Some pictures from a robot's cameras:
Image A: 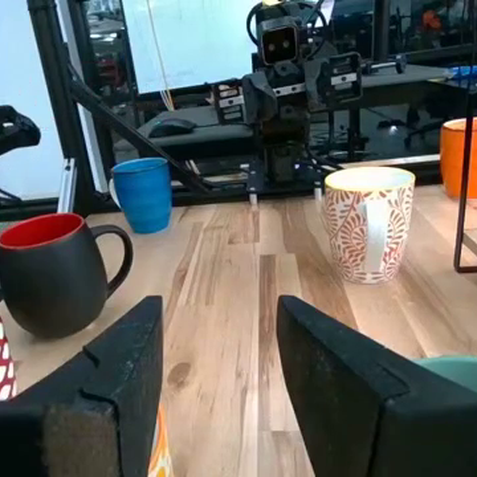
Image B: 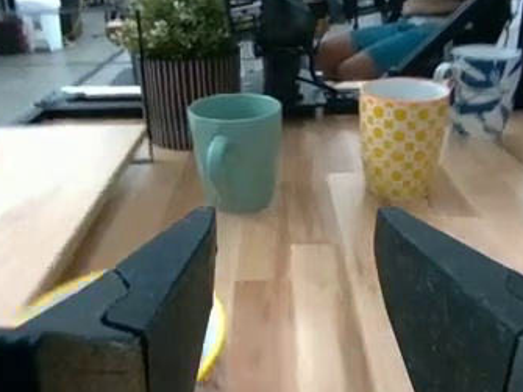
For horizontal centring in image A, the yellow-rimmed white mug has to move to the left.
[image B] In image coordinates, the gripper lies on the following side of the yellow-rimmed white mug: left.
